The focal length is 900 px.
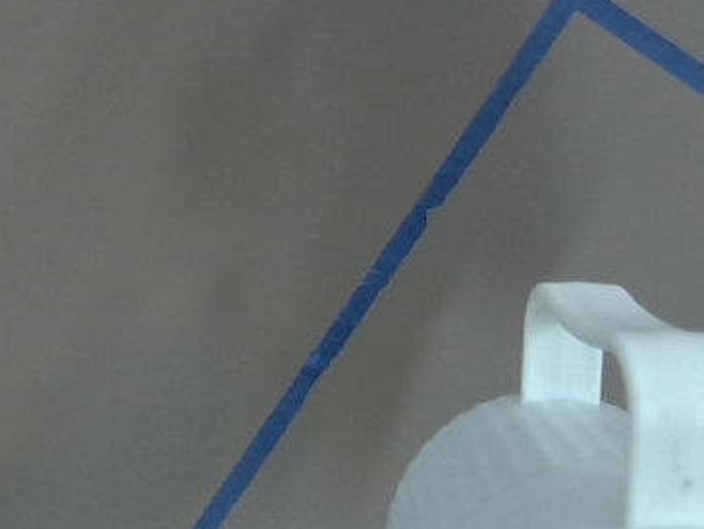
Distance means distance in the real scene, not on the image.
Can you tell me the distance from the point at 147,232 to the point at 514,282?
0.508 feet

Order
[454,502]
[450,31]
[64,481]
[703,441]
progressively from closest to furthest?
[703,441], [454,502], [450,31], [64,481]

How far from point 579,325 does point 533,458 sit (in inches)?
1.01

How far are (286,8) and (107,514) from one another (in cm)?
23.8

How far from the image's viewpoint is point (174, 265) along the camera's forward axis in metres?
0.378

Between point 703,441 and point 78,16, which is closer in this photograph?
point 703,441

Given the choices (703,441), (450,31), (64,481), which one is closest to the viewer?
(703,441)

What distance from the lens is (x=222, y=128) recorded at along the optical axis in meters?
0.363

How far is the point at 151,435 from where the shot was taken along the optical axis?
39.9 cm

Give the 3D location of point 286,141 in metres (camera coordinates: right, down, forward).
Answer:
(-0.027, -0.050, 0.364)

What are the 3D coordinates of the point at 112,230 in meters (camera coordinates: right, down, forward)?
(-0.100, -0.014, 0.375)

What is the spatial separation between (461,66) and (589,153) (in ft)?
0.205

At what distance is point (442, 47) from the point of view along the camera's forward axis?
35.3 cm

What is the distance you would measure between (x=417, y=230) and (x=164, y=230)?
105mm

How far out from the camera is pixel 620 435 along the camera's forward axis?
0.544 feet

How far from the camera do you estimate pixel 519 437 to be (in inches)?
6.87

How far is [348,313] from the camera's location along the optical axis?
15.06 inches

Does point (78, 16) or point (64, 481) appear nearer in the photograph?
point (78, 16)

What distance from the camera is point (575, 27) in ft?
1.149

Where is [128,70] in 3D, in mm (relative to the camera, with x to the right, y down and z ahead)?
(-89, -77, 358)

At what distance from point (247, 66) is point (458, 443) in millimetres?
215

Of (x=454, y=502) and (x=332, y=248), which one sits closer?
(x=454, y=502)

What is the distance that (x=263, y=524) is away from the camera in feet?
1.344
